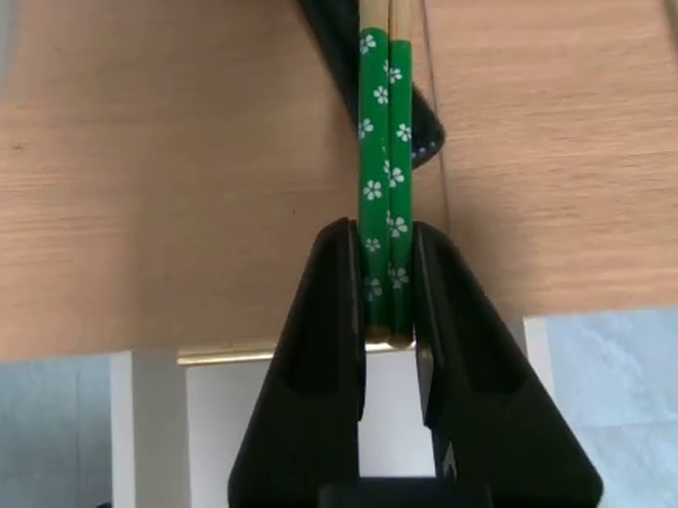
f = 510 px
(1) Pixel (x=432, y=100) is how far from the camera in cm? Digits only.
Solution: 15.9
(2) whats closer to the camera pixel (x=644, y=359) or pixel (x=529, y=239)
Solution: pixel (x=529, y=239)
(3) In terms of distance from the camera, by what margin does pixel (x=672, y=465) exceed pixel (x=100, y=194) in cm? Digits only.
Solution: 68.9
(4) distance from camera to pixel (x=527, y=251) in cm? Digits only.
Solution: 15.6
(5) From the camera, how far is pixel (x=231, y=276) in cm? Digits only.
Solution: 15.5
(6) Next, the distance between pixel (x=231, y=276) and pixel (x=672, y=465). (in cm) Digits only.
Solution: 98.5
